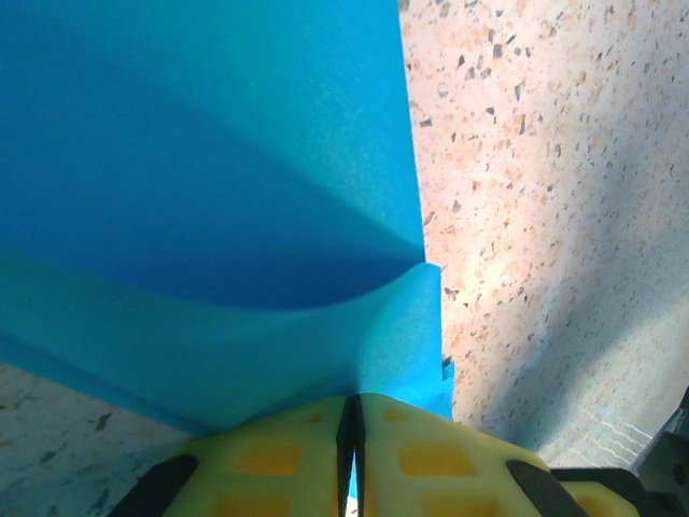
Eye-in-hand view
I want to know how far pixel (515, 401) is from the camera.
Answer:
157 mm
How far is the sheet at (206, 151) away from pixel (466, 414)?
Answer:
117 mm
Looking at this photo, is pixel (466, 414) farther from the camera than pixel (434, 95)? Reply YES or NO.
Answer:
YES
Does the gap between the lens and the sheet at (206, 151) exceed 41 mm? Reply YES or NO.
Answer:
YES
Pixel (434, 95) is how far from pixel (515, 401)?
Answer:
125 mm
Give an estimate of the distance between pixel (491, 266) and pixel (194, 382).
Answer:
81 mm
Range to pixel (491, 266)?
Answer:
113 mm
Farther one, pixel (603, 97) or pixel (241, 353)?
Answer:
Pixel (603, 97)
